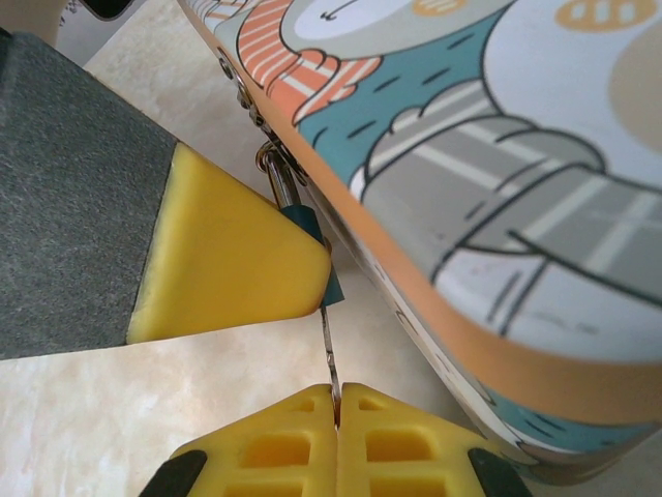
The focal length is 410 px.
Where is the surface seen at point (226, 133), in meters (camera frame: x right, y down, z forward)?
(-0.064, -0.073, 0.247)

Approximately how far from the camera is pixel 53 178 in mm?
66

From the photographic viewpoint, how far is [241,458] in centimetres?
6.5

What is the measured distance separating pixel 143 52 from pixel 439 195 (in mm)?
474

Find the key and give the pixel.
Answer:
(328, 346)

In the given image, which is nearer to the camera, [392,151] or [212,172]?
[392,151]

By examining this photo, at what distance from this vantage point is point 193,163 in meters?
0.069

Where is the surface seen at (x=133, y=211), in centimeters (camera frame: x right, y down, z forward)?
(-3.3, -0.7, 6.8)

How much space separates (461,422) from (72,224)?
0.100m

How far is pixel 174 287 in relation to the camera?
6.9cm

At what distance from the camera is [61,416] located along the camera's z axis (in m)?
0.188

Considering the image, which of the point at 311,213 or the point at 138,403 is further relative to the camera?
the point at 138,403

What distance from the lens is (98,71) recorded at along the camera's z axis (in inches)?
18.38

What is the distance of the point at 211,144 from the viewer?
0.248 metres

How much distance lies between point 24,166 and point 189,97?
262 millimetres

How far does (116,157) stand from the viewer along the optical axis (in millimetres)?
67

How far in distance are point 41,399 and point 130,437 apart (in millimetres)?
78

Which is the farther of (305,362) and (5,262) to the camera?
(305,362)

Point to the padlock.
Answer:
(303,220)
